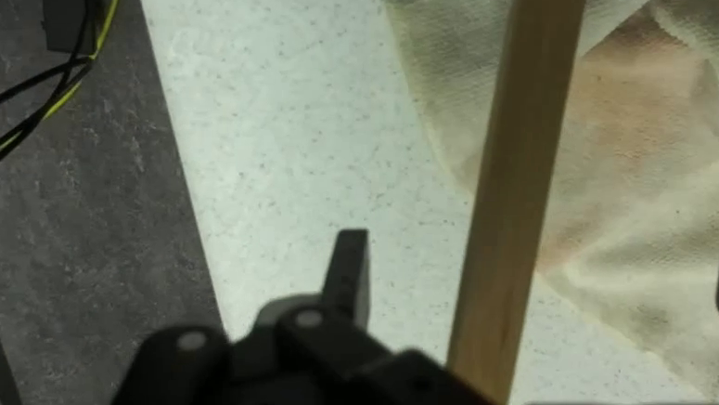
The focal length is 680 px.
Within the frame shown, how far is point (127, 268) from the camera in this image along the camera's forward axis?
140.2 centimetres

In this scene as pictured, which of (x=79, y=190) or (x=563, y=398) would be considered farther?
(x=79, y=190)

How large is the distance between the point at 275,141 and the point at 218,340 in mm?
177

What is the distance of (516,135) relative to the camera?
0.133 m

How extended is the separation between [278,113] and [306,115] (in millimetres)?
11

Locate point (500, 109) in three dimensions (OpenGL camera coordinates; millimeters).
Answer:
(29, 19, -135)

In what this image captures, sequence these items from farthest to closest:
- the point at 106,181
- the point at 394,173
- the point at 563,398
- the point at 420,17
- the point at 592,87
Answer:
the point at 106,181, the point at 563,398, the point at 394,173, the point at 592,87, the point at 420,17

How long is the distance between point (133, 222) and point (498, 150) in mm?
1295

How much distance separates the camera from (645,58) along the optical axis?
0.863ft

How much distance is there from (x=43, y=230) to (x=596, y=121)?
50.36 inches

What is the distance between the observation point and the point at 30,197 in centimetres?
131.0

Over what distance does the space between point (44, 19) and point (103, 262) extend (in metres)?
0.510

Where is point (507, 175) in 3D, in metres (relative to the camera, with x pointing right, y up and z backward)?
(0.029, 0.005, -0.133)

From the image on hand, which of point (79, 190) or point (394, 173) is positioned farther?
point (79, 190)

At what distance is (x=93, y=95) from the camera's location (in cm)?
120.5

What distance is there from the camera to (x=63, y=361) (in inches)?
59.98

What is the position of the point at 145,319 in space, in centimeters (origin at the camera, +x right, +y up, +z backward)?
(-44.3, -24.1, -147.1)

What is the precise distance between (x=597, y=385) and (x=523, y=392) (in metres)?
0.042

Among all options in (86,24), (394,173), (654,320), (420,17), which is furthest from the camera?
(86,24)

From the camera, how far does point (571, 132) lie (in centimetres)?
28.3

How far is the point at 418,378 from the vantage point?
0.095 m

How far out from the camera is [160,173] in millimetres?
1292
